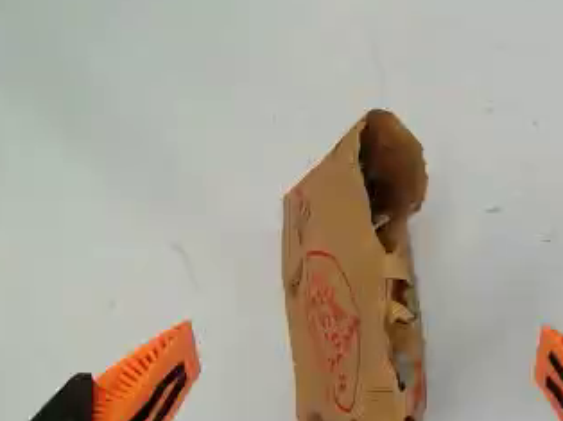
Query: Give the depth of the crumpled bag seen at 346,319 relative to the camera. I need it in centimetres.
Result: That's 39.8 cm.
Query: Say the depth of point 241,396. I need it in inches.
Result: Roughly 25.9 in.
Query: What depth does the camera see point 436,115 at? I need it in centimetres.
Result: 64.5 cm, roughly.
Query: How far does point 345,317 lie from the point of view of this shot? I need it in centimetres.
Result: It's about 40.2 cm away.
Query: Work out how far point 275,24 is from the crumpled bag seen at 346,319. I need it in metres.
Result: roughly 0.517 m
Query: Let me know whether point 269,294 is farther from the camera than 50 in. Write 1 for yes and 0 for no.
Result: 0
